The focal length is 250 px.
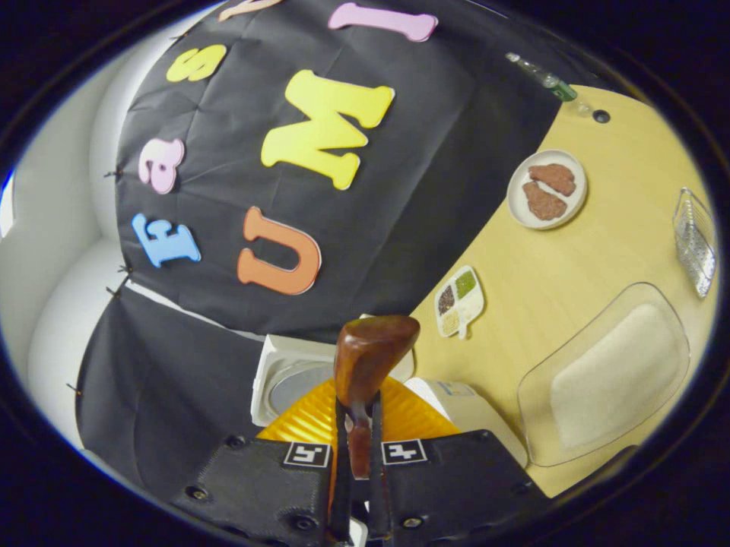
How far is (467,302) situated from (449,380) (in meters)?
0.21

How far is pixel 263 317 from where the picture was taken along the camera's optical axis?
2.959 ft

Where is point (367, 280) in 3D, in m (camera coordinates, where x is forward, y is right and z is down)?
(0.801, 0.009, 0.027)

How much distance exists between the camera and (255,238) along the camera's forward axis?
29.18 inches

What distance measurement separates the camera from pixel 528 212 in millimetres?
423

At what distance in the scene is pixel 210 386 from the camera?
2.501ft

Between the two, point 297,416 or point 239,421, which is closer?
point 297,416

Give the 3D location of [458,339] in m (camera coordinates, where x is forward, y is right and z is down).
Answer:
(0.545, 0.227, 0.179)

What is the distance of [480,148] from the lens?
1.682 ft

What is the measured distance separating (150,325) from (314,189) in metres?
0.91

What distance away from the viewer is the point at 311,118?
0.53m

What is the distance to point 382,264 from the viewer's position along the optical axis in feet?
2.50

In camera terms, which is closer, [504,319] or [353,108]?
[504,319]

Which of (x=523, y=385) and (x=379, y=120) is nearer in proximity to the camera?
(x=523, y=385)

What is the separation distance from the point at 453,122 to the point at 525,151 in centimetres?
22.5

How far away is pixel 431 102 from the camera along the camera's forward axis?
460 mm

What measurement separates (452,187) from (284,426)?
2.211ft
